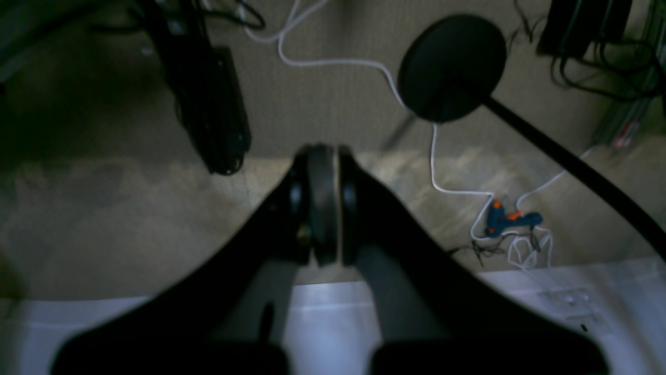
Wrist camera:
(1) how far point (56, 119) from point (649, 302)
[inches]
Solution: approx. 74.7 inches
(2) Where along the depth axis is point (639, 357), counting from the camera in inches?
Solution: approx. 37.0 inches
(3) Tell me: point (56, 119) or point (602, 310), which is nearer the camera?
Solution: point (56, 119)
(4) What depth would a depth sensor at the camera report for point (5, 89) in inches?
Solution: approx. 20.3 inches
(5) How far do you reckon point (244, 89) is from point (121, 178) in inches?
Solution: approx. 14.6 inches
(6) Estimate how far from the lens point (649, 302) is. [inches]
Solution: approx. 41.4 inches
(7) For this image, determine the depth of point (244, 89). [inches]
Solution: approx. 22.5 inches
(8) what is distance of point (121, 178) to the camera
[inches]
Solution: approx. 26.0 inches
